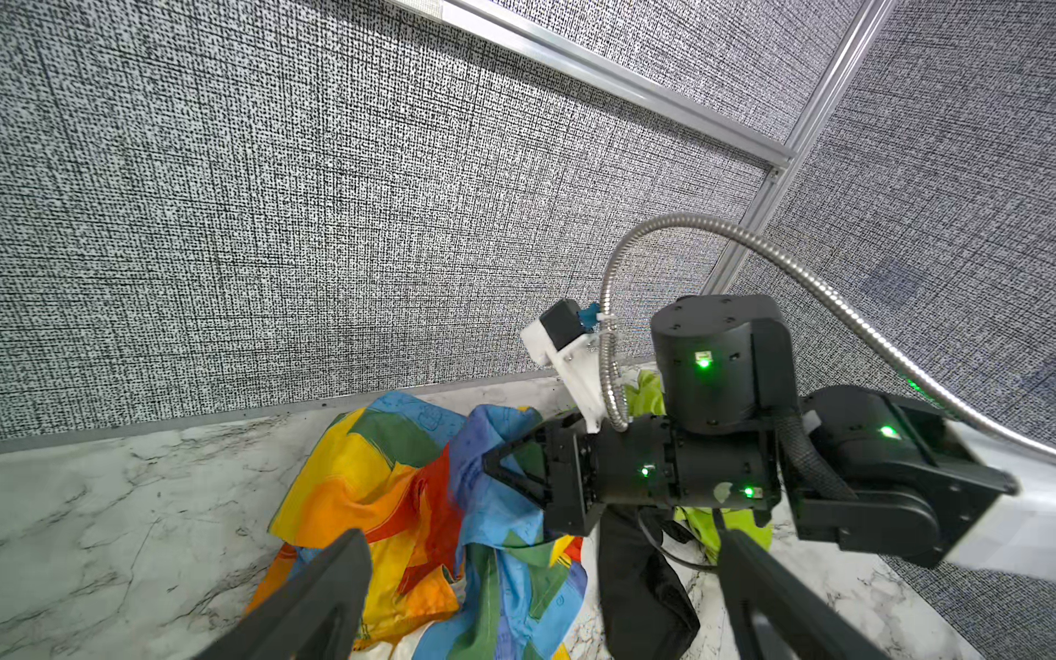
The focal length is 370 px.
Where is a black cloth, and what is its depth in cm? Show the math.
Position in the image: (650, 620)
Opposite edges: (599, 588), (677, 578)
Span in the image = √((677 - 599)² + (588 - 578)²) = 79 px
Physical span ≈ 9.6 cm
Depth = focal length · physical span / span in the image = 370 · 9.6 / 79 = 45.0 cm
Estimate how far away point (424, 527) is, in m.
0.373
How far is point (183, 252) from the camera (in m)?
0.402
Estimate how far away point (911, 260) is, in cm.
60.9
